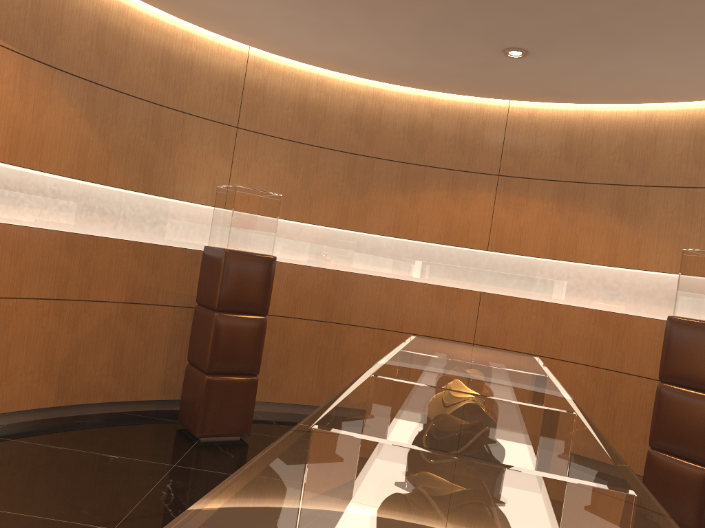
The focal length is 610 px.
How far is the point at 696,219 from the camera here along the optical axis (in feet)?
16.8

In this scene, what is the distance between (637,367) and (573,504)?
4.96 metres

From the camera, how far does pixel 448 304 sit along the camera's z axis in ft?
19.7

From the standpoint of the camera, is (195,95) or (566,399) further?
(195,95)

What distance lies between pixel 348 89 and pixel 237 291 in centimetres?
242

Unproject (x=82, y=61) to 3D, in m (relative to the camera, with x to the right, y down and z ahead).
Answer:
(-2.00, -1.50, 4.53)

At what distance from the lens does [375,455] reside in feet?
3.19

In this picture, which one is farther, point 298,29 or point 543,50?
point 298,29

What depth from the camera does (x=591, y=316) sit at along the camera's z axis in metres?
5.57

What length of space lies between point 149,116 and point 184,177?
1.89ft

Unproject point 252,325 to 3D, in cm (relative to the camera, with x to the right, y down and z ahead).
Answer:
(-79, 49, 483)

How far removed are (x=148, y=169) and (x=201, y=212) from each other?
596 mm

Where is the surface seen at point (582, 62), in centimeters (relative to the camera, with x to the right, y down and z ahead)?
(176, -154, 466)

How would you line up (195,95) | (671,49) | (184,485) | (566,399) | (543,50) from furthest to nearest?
1. (195,95)
2. (543,50)
3. (671,49)
4. (184,485)
5. (566,399)

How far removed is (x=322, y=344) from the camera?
19.5 ft

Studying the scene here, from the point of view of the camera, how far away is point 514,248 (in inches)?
232

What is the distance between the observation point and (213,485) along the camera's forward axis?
389 cm

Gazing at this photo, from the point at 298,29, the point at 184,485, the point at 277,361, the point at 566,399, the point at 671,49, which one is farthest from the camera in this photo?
the point at 277,361

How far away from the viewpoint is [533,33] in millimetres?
4262

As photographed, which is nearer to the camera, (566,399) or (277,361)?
(566,399)

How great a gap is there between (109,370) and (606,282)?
14.4 feet

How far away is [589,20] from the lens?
3938 millimetres

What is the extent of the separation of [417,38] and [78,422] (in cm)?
395
